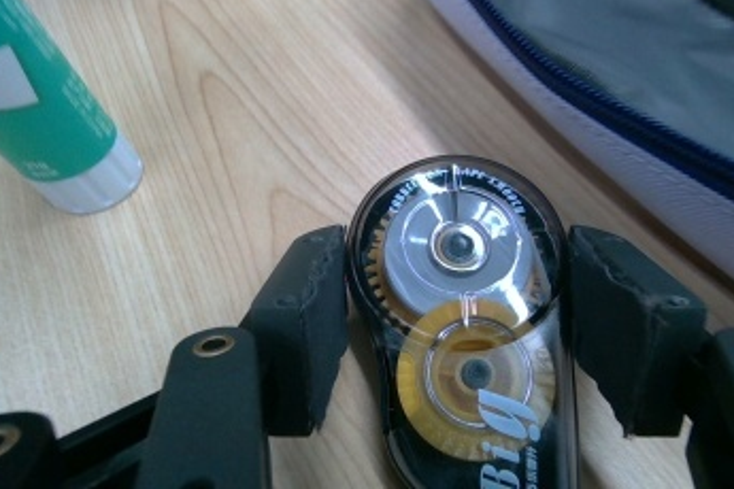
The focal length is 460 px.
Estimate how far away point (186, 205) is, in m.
0.128
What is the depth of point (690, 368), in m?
0.067
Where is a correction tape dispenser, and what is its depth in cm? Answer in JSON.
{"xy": [464, 330], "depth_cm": 8.2}
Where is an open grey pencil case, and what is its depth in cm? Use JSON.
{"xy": [713, 96], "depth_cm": 14.1}
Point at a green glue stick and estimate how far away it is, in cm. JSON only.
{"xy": [41, 107], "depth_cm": 10.0}
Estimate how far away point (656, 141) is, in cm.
8.4
